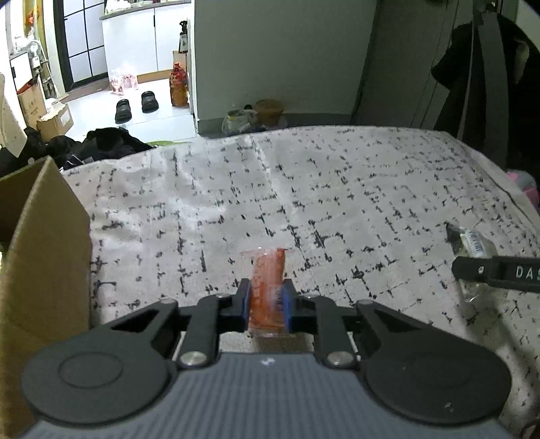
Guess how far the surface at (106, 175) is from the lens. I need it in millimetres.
Its depth is about 259 millimetres.

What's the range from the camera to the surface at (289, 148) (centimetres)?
Somewhere near 30.6 centimetres.

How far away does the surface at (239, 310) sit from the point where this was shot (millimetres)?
100 millimetres or so.

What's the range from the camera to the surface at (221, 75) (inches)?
About 40.4 inches from the camera.

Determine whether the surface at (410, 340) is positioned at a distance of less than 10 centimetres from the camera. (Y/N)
Y

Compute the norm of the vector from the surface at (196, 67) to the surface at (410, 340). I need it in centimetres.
approx 123.5 centimetres

